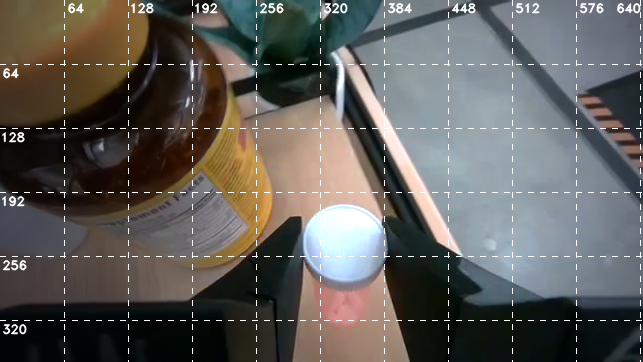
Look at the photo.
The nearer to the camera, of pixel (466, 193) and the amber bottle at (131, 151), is the amber bottle at (131, 151).
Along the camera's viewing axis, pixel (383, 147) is 0.37 meters out.
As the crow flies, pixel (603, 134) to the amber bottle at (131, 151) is 1.75 meters.
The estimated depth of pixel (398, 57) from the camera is 1.52 meters.
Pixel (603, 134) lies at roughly 1.33 meters from the camera.
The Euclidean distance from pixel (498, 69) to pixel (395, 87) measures 0.49 meters.
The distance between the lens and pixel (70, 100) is 0.07 meters.
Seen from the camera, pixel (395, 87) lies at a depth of 1.45 meters.
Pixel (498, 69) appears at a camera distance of 1.48 meters.
